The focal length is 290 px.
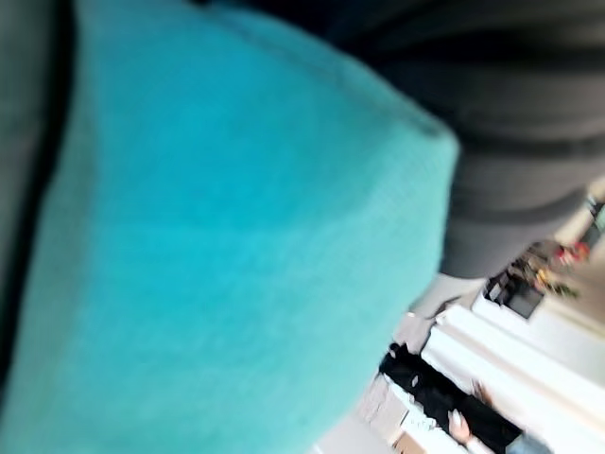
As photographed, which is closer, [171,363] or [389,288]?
[171,363]

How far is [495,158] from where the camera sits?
64mm

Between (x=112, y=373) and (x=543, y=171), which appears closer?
(x=112, y=373)

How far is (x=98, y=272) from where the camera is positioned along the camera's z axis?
0.04m

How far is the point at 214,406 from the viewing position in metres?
0.04

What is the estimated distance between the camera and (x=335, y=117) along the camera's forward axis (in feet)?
0.13

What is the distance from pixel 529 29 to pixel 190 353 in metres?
0.07

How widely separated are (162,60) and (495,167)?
2.61 inches

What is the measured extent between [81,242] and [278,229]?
26 millimetres

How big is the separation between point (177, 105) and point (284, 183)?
16 millimetres

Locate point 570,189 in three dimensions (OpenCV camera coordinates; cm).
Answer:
(5.7, -1.0, 6.2)

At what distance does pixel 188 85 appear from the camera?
3.6 cm

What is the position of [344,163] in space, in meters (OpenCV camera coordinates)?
(0.005, -0.010, 0.041)

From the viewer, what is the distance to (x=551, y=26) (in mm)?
41

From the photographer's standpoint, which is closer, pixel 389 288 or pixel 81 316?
pixel 81 316

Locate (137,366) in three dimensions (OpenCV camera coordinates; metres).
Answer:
(-0.024, 0.018, 0.040)

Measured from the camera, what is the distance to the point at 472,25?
0.04 metres

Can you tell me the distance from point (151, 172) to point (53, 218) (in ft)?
0.04

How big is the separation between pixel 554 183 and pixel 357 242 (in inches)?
1.82

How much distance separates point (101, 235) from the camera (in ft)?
0.12

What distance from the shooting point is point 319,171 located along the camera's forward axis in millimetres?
41
